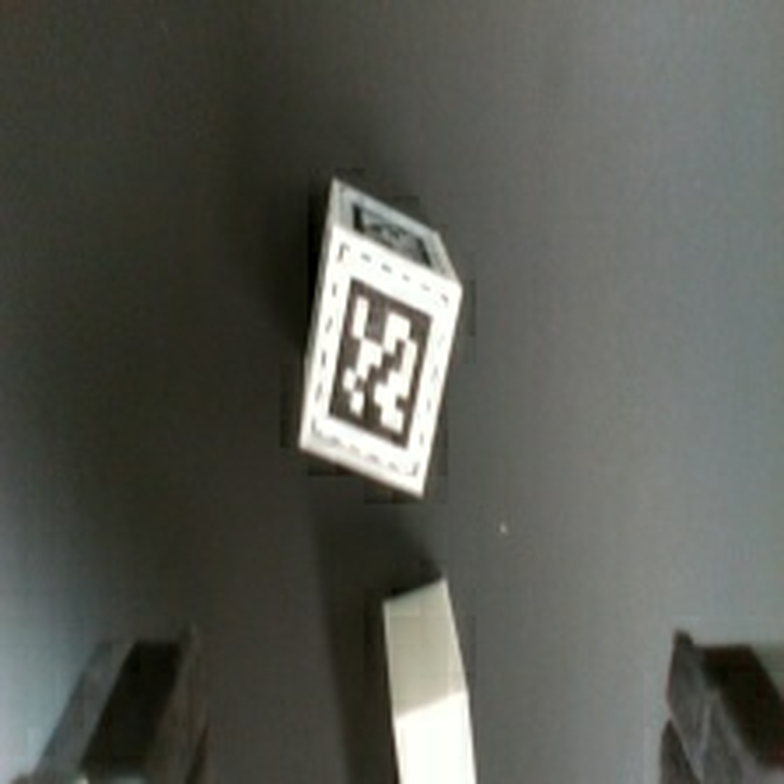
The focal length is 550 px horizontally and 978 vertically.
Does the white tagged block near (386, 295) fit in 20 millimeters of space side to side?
no
